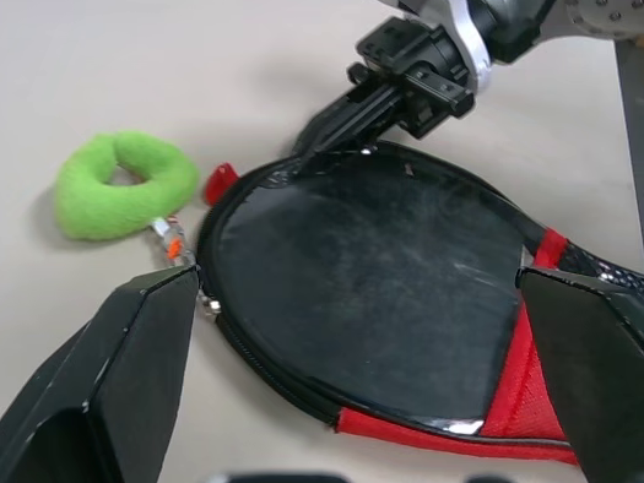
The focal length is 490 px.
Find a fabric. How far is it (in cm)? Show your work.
Location: (93, 209)
Edge pixels: (55, 186), (195, 186)
Apparent span = 195 - 55 = 140 px
Physical span: about 6.7 cm
Distance = focal length * physical span / apparent span = 490 * 6.7 / 140 = 23.4 cm
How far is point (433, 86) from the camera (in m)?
0.25
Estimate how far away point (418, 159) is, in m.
0.28
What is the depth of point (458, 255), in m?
0.24
